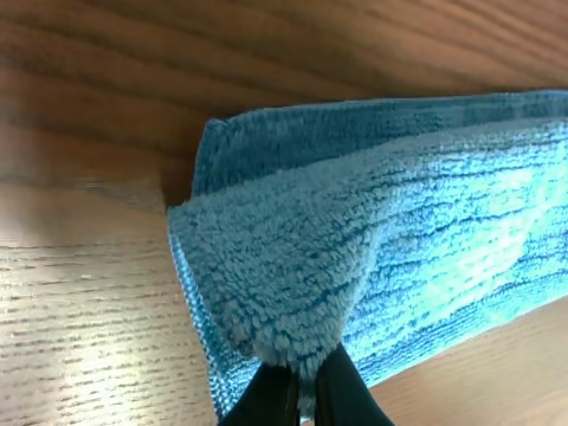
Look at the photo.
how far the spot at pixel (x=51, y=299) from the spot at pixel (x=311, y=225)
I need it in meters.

That's roughly 0.079 meters.

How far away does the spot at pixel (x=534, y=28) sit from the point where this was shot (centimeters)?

17.0 centimeters.

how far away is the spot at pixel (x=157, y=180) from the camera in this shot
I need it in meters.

The spot at pixel (x=157, y=180) sits about 0.117 meters away.

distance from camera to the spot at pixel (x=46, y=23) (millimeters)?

It's 95 millimeters away.

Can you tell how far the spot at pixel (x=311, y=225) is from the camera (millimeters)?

The camera is 100 millimeters from the spot at pixel (x=311, y=225).

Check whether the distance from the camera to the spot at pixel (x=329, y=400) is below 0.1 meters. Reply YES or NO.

YES

